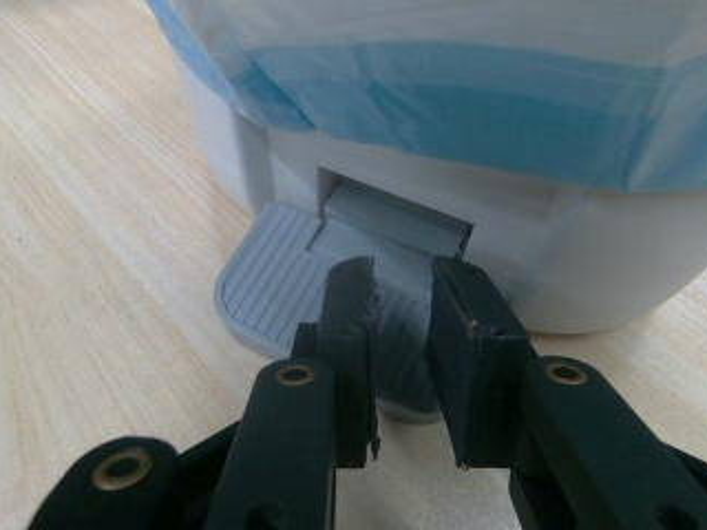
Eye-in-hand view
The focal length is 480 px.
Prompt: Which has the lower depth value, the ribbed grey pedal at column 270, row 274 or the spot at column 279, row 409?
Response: spot at column 279, row 409

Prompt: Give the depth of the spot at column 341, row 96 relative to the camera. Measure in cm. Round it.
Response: 8

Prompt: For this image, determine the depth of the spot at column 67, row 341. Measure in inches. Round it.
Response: 5

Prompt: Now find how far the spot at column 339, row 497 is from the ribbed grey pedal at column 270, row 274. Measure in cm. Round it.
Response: 5

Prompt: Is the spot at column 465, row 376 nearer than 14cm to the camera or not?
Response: Yep.

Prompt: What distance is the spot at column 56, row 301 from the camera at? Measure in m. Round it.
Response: 0.13

